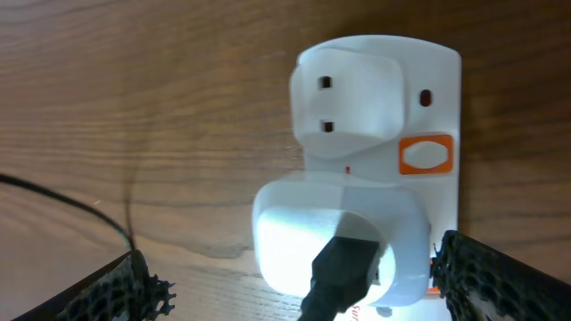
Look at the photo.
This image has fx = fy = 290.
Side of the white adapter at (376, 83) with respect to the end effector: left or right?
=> Right.
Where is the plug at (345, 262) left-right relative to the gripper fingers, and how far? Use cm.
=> 1.9 cm right.
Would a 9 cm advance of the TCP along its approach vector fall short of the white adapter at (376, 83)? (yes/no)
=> No.
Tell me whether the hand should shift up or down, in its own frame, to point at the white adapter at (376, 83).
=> Up.
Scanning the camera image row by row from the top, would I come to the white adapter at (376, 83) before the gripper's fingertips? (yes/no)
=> Yes.
